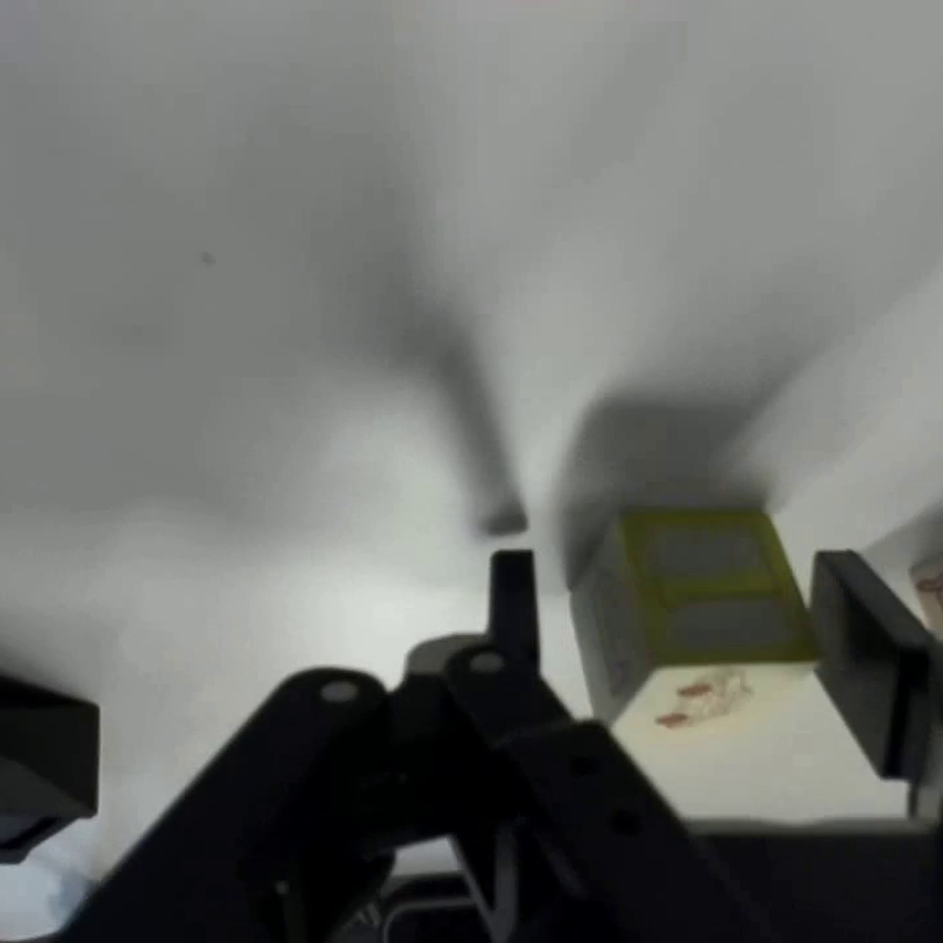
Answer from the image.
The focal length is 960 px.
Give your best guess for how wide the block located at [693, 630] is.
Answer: 3.9 cm
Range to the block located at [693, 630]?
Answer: 15.4 cm
